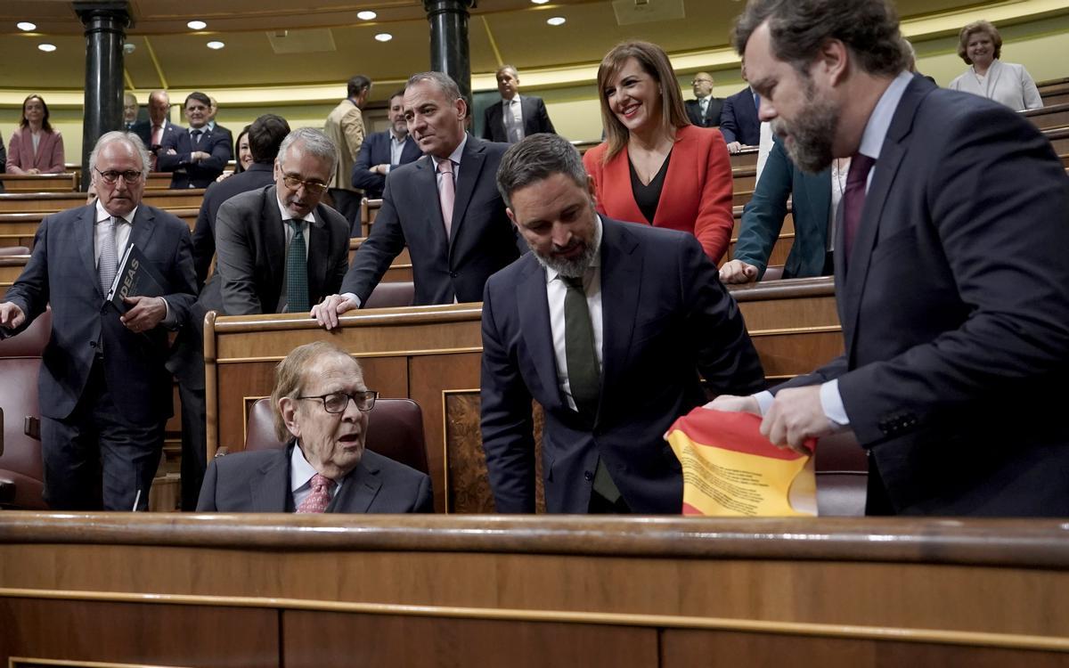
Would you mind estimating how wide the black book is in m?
It measures about 0.14 m.
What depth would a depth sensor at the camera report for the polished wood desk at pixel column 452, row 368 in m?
Close to 3.83 m.
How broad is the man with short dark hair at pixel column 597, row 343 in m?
Approximately 0.48 m.
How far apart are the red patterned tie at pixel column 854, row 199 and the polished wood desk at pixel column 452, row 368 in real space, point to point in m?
Around 1.54 m, point to point.
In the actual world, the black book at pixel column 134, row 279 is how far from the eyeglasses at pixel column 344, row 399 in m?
~1.02 m
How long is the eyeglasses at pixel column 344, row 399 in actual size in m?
Looks like 0.16 m.
